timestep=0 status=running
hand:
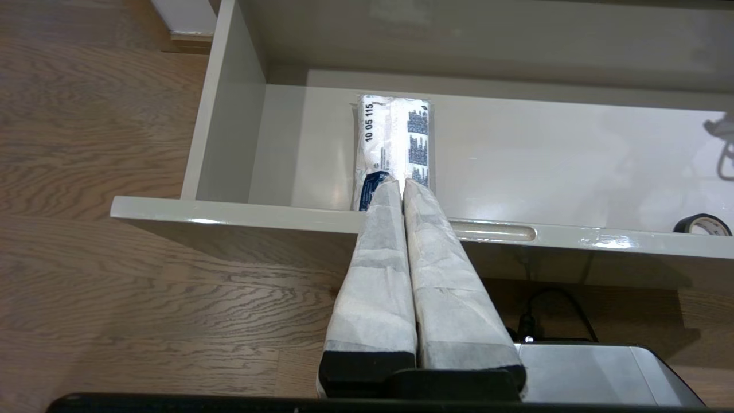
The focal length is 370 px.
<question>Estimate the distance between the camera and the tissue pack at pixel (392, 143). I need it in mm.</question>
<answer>~506 mm.</answer>
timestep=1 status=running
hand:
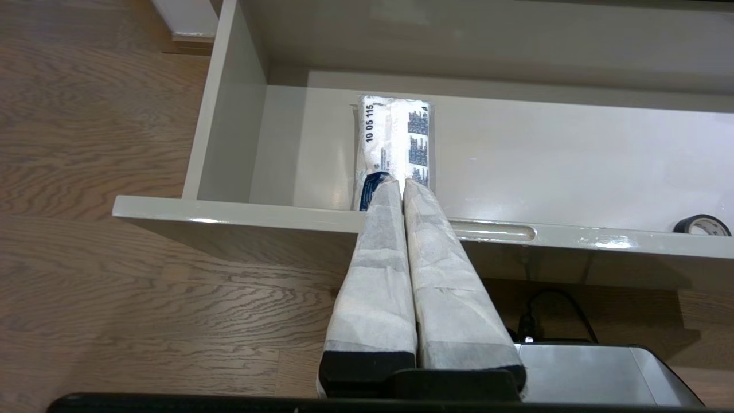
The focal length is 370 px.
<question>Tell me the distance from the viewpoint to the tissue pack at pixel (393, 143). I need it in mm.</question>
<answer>~509 mm.</answer>
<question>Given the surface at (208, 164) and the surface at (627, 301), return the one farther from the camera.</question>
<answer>The surface at (627, 301).</answer>
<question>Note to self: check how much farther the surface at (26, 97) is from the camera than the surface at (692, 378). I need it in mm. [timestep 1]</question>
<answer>~212 mm.</answer>
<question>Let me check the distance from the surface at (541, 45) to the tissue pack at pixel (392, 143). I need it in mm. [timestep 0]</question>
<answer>~243 mm.</answer>
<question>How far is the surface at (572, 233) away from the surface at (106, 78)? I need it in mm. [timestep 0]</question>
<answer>~1253 mm.</answer>
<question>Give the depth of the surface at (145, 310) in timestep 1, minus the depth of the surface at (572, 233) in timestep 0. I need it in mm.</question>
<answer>582 mm.</answer>
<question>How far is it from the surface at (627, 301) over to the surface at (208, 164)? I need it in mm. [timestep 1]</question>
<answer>~970 mm.</answer>
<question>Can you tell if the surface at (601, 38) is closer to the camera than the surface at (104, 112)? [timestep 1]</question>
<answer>Yes.</answer>
